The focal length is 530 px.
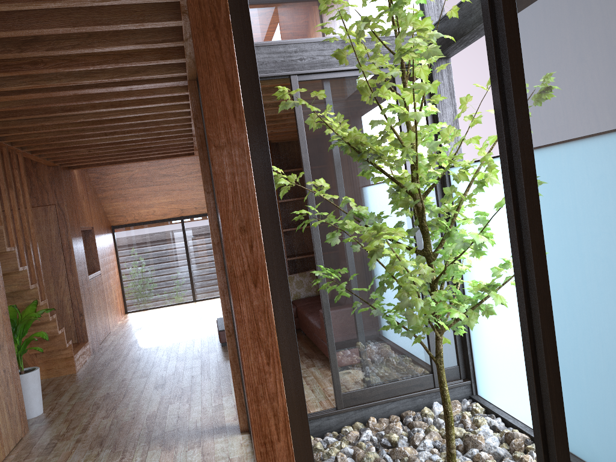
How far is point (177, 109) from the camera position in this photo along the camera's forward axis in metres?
4.19

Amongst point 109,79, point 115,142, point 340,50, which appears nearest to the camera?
point 340,50

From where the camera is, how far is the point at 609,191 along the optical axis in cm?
166

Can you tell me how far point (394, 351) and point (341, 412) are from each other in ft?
1.83

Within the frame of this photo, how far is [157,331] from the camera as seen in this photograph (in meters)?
7.32

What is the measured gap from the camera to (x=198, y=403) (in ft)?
13.7

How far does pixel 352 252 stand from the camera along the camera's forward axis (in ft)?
12.0

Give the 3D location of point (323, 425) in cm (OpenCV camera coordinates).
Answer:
(5, 129, 360)

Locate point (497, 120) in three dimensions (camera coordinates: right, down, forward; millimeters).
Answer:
(554, -347, 1632)

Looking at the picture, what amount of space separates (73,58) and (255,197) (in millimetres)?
1978

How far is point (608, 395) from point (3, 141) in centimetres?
466

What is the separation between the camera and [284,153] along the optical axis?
730 cm

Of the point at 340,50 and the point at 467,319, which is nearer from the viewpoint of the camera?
the point at 340,50

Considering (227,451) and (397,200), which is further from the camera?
(227,451)

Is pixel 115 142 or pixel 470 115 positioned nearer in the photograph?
pixel 470 115

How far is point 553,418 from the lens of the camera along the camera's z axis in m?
1.61

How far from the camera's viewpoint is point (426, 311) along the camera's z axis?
2.37m

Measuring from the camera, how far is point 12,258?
173 inches

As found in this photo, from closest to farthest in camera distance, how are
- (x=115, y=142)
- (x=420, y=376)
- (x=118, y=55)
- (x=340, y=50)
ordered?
(x=340, y=50) < (x=118, y=55) < (x=420, y=376) < (x=115, y=142)

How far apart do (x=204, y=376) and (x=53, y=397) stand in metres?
1.39

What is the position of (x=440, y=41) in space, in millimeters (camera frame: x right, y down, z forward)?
(817, -1274, 3535)

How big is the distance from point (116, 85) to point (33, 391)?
2.70 meters

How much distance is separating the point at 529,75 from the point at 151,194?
26.0ft
